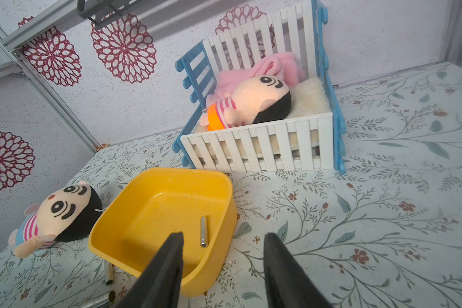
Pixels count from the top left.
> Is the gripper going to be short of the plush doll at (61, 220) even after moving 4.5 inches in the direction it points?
yes
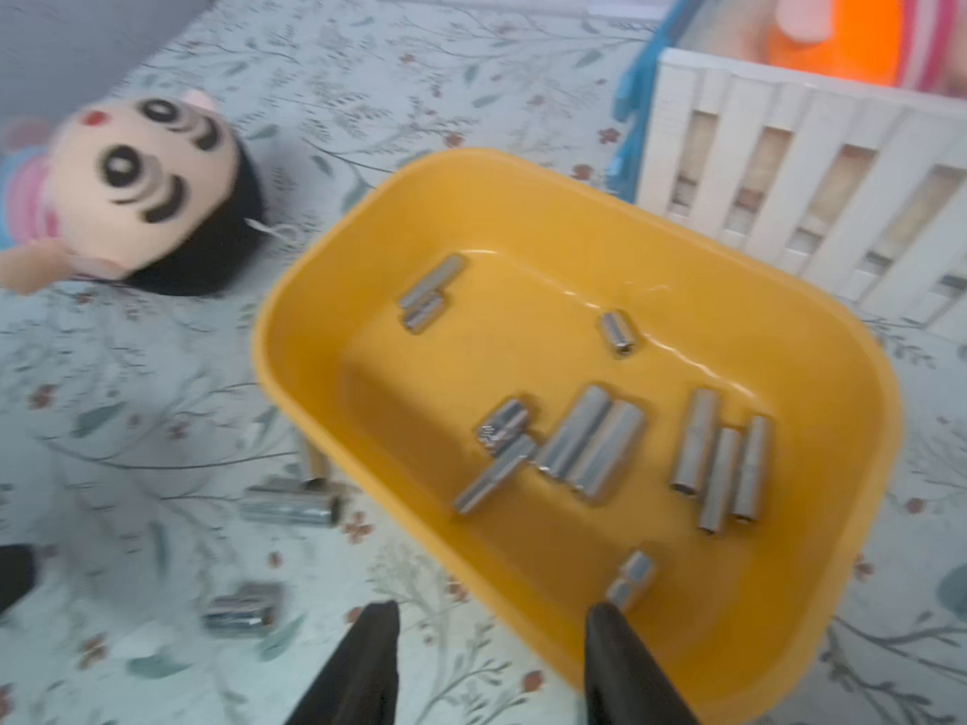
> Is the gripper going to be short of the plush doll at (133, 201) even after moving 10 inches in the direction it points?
no
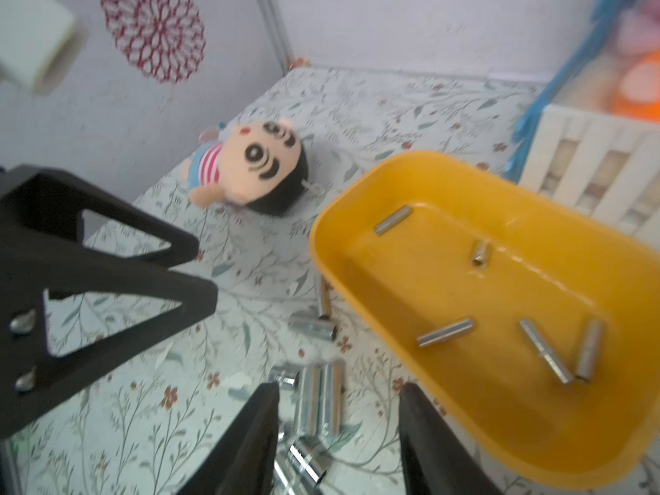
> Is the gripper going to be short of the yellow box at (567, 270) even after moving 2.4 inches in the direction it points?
yes
